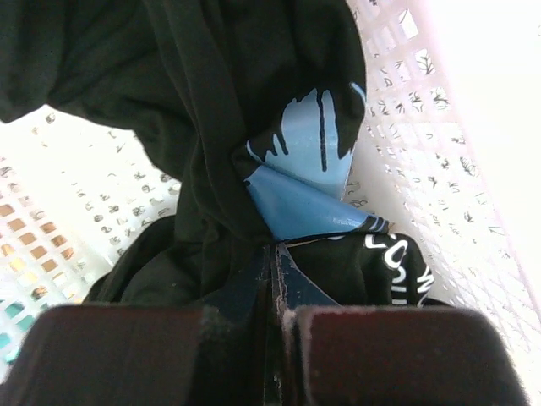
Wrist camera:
### Given 7 cm, is the spot at x=357, y=283 nearer the camera than that?
[a] No [b] Yes
[a] No

### Give me the depth of the spot at x=79, y=90.
[a] 17.1 cm [b] 33.3 cm [c] 64.7 cm
[a] 17.1 cm

### Check whether the distance from the camera to the spot at x=186, y=69 exceeds 5 cm.
[a] Yes [b] No
[a] Yes

### What's the camera's distance to the spot at x=53, y=328?
[a] 10.8 cm [b] 3.3 cm [c] 1.8 cm [d] 6.0 cm
[b] 3.3 cm

